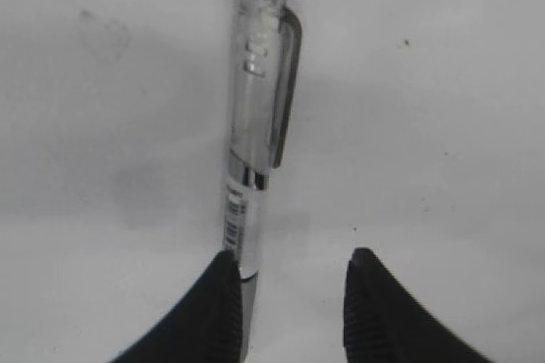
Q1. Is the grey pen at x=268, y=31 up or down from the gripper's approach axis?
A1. up

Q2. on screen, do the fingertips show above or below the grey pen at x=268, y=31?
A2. below

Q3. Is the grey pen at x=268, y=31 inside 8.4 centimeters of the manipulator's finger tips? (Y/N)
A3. Y

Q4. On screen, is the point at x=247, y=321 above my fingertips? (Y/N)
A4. N

